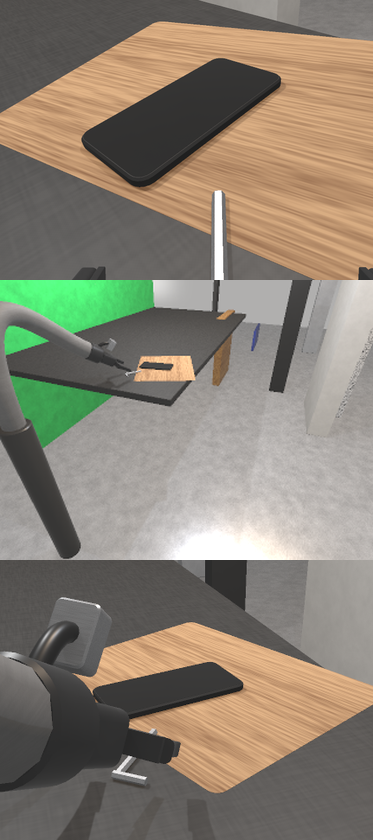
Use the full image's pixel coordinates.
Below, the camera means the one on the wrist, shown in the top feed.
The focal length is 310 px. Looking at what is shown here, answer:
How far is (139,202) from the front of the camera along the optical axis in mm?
175

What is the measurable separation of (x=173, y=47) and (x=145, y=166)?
19.9 centimetres

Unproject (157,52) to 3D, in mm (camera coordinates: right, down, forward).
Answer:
(-31, -95, 338)

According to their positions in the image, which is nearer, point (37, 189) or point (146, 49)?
point (37, 189)

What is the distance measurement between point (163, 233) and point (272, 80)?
15.3cm

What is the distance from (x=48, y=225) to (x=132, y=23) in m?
0.33

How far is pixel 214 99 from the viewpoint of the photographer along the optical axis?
9.23 inches

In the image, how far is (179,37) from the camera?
14.45 inches

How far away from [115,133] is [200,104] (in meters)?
0.07

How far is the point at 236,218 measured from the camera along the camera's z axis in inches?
6.23

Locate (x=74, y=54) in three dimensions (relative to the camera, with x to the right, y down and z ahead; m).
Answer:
(-0.130, -0.099, 0.364)

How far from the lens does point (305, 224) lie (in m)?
0.15

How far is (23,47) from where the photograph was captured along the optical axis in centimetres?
40.3

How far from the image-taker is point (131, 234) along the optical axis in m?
0.16

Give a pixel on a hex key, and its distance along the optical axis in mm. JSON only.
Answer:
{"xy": [219, 238], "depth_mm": 144}

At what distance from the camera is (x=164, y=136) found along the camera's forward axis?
0.21 m

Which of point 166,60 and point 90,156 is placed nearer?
point 90,156

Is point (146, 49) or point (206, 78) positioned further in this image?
point (146, 49)

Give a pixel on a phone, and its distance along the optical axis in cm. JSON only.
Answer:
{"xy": [178, 119], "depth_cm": 22.0}
